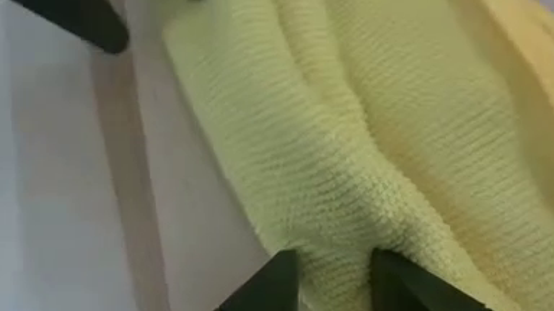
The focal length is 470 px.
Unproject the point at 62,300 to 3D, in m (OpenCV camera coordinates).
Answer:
(-0.058, 0.039, 0.125)

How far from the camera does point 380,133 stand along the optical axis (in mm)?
117

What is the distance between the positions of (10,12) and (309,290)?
0.442ft

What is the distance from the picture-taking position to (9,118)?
0.147m

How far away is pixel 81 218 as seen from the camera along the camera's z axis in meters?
0.131

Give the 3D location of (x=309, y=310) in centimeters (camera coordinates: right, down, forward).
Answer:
(0.8, 3.7, 10.9)

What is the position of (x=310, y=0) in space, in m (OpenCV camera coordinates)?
(0.009, -0.041, 0.127)

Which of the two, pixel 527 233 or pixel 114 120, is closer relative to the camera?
pixel 527 233

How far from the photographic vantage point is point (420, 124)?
116 millimetres

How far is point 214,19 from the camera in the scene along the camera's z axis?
0.124 m

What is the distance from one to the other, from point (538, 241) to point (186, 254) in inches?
3.34

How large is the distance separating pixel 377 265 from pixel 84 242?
8.1 centimetres

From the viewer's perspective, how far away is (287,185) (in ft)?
0.361

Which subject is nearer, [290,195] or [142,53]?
[290,195]

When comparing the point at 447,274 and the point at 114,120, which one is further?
the point at 114,120

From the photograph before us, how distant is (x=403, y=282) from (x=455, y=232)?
0.030 m

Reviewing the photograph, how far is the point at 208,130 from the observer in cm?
12.5

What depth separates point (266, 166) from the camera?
0.374 feet

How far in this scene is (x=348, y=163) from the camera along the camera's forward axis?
10.3 centimetres

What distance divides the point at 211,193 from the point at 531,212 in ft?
0.257
